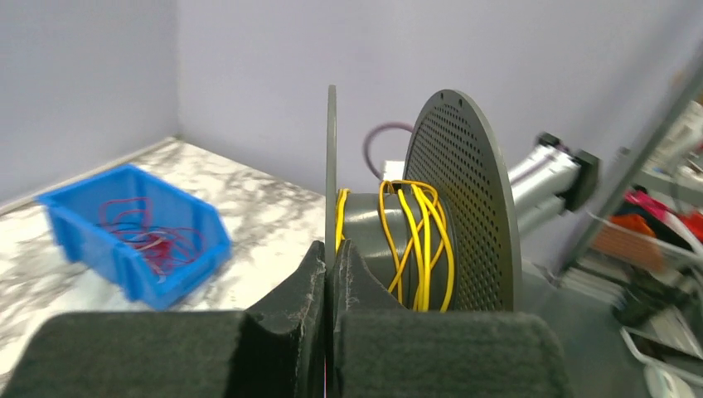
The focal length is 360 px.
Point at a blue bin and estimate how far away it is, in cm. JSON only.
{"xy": [172, 205], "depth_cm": 62.2}
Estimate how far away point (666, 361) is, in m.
0.667
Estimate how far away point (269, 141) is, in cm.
93.8
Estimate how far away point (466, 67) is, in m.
0.704
